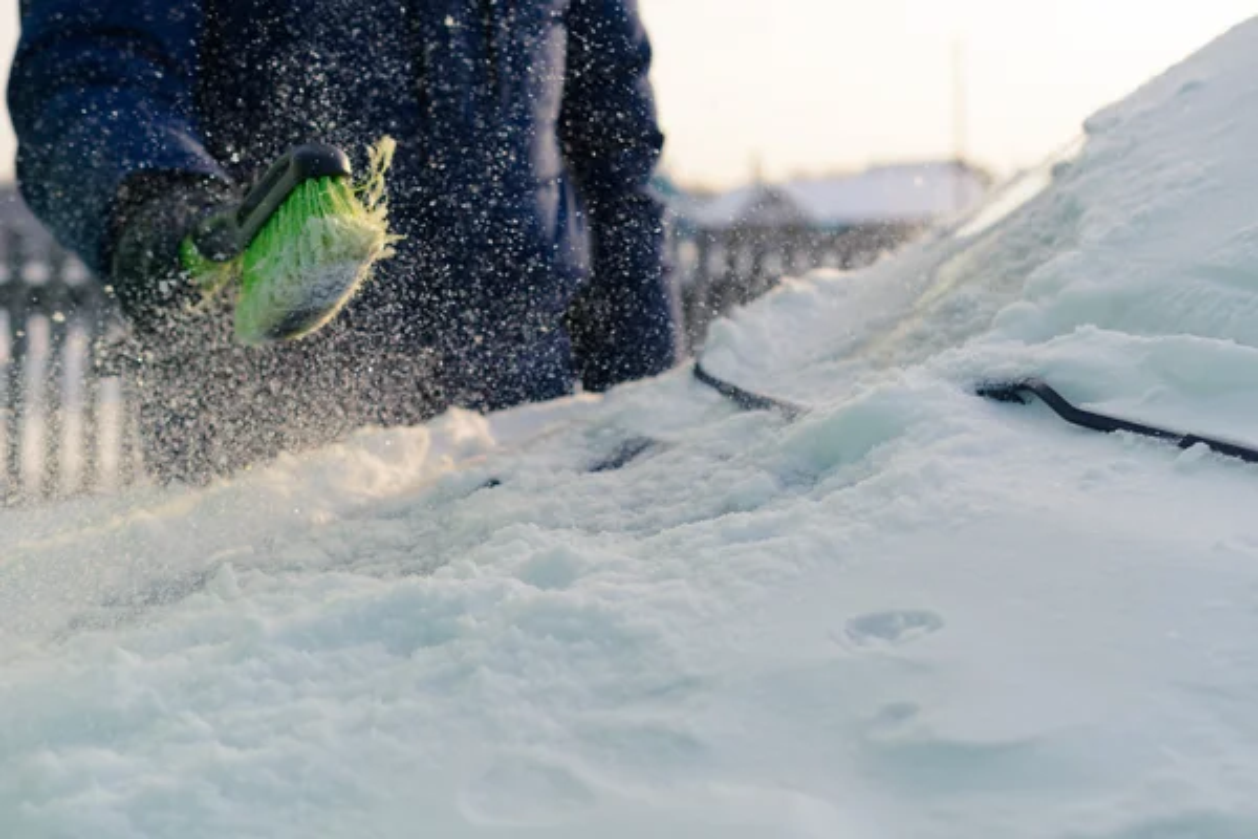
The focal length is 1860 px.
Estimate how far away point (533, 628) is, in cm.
98.8
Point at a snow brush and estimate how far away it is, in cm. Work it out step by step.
Position in the image: (294, 242)
Endpoints: (206, 296), (395, 145)
Span in the image = sqrt((395 - 206)^2 + (296 - 145)^2) = 242 px
True span: about 16.6 cm
Depth = focal length * true span / span in the image = 1860 * 16.6 / 242 = 127.6 cm
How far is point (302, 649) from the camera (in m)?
1.01
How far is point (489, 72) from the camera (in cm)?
171.7
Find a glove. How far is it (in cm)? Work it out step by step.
Position in the image: (158, 242)
Endpoints: (135, 328), (179, 173)
Span in the image = sqrt((179 - 135)^2 + (328 - 173)^2) = 161 px
True span: about 12.3 cm
Depth = focal length * true span / span in the image = 1860 * 12.3 / 161 = 142.1 cm
